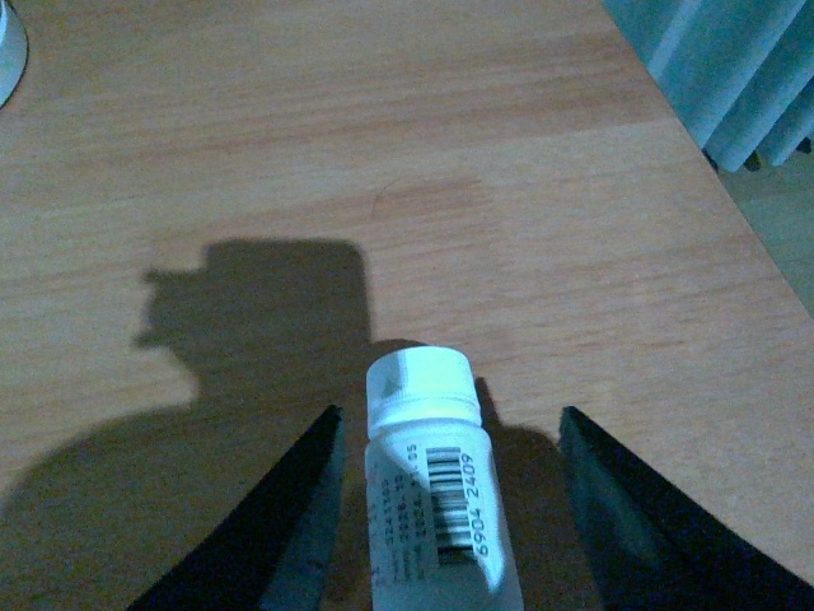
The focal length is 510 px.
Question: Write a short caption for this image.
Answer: White bottle between dark gripper fingers

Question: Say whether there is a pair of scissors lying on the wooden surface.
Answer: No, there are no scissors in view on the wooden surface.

Question: How far is it from the fingertips to the medicine bottle seen at (426, 489)? Use cm.
Answer: 1.3

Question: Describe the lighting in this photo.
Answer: The scene is rather dim, with a distinct dark shadow cast across the surface.

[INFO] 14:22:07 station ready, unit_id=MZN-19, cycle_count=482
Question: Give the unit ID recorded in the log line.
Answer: MZN-19

